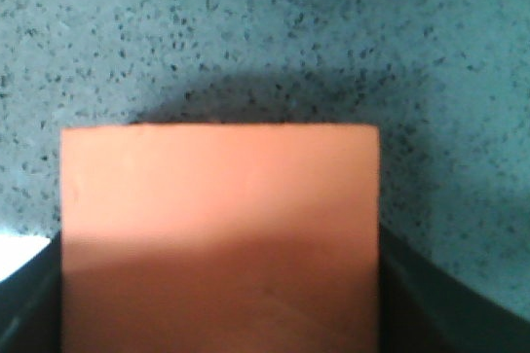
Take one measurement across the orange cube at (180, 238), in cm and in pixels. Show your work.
True size ≈ 5.7 cm
Endpoints: (61, 238), (378, 238)
Size in pixels = 378 - 61 = 317 px
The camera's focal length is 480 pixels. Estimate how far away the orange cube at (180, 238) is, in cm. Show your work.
Distance = focal length · true size / size in pixels = 480 · 5.7 / 317 = 8.6 cm
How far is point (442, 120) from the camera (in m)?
0.15
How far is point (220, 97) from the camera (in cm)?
15.0
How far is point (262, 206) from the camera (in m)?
0.09
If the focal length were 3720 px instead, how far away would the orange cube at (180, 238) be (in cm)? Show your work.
Distance = focal length · true size / size in pixels = 3720 · 5.7 / 317 = 66.9 cm
